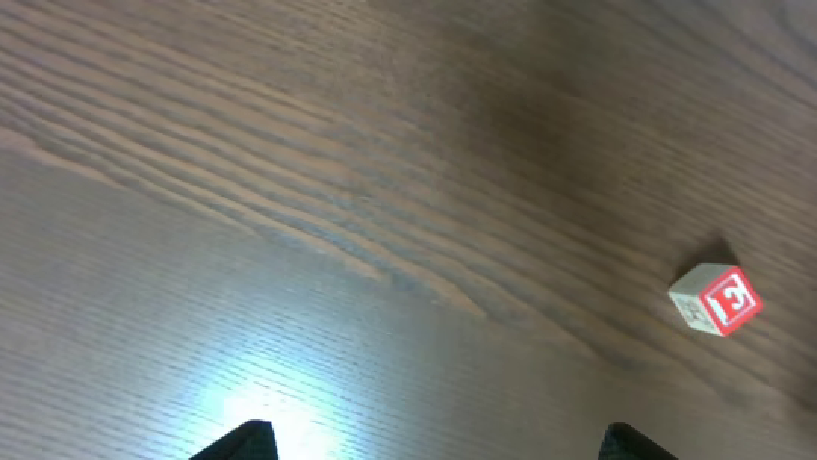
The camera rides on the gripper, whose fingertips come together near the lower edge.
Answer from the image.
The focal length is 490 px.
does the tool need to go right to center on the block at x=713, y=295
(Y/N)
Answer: Y
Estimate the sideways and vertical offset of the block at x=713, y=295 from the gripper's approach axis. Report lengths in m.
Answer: right by 0.156 m, then down by 0.059 m
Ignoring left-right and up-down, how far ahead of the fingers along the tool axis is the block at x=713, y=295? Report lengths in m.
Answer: 0.169 m
